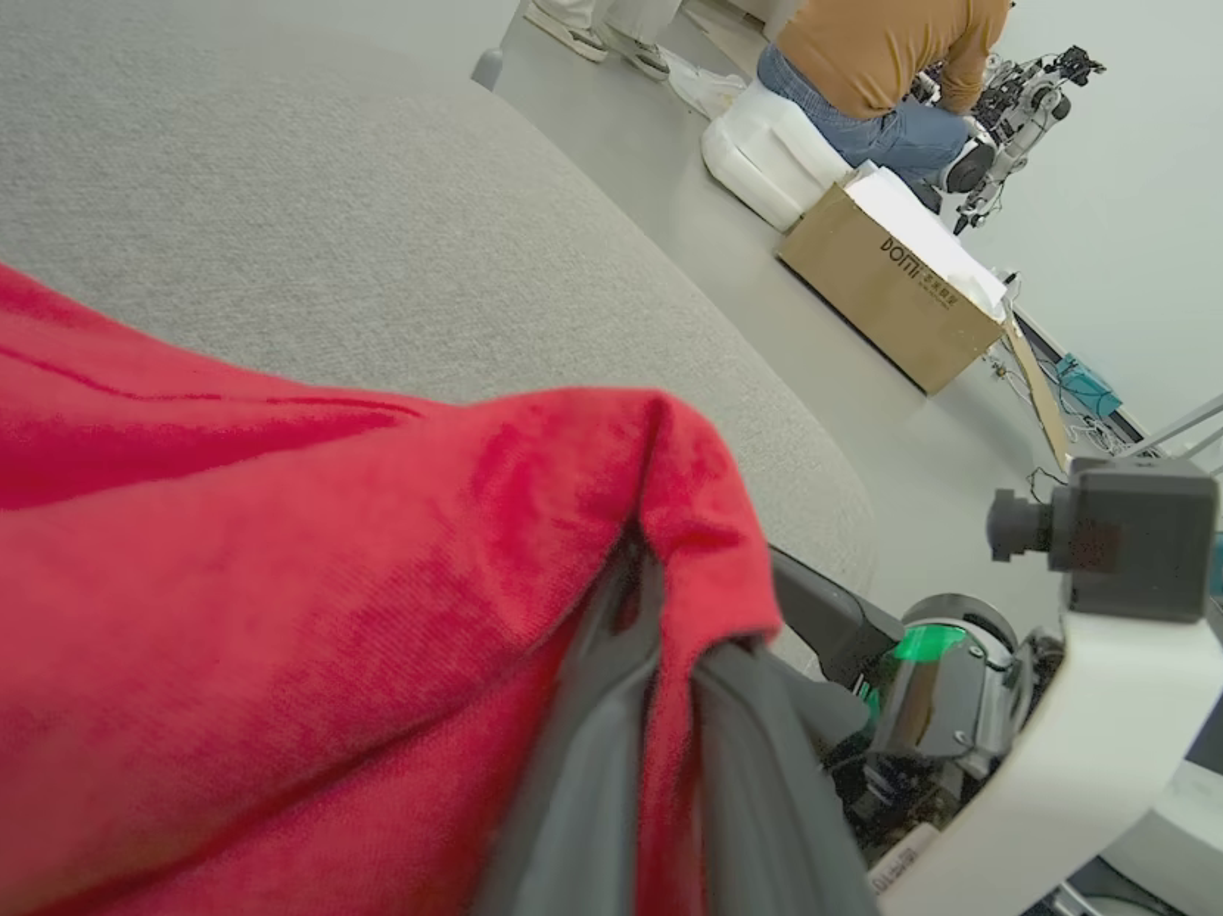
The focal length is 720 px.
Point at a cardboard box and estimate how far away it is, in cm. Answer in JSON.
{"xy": [856, 262], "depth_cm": 187.0}
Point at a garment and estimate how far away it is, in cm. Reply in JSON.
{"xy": [856, 46], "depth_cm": 194.0}
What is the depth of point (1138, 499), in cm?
13.9
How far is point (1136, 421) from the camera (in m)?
3.392
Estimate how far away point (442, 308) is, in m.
0.309
